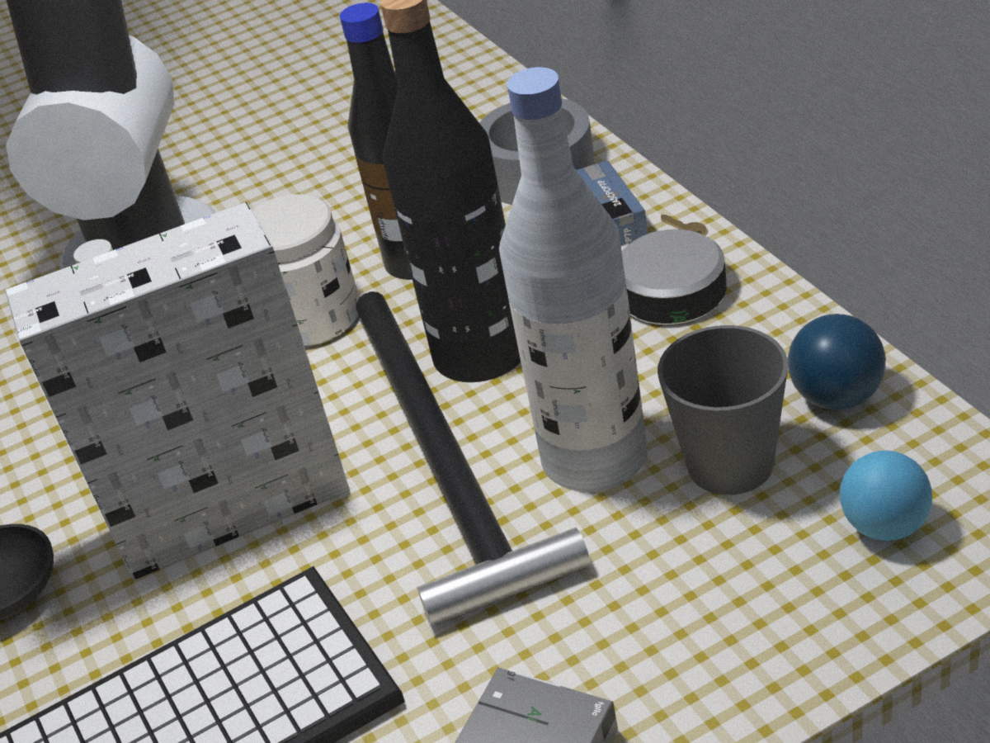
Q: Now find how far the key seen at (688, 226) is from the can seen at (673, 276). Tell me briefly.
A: It comes to 113 mm.
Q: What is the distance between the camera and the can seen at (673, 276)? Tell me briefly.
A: 1139 mm from the camera.
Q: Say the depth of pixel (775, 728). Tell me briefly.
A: About 863 mm from the camera.
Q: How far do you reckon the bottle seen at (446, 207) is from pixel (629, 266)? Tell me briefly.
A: ~188 mm
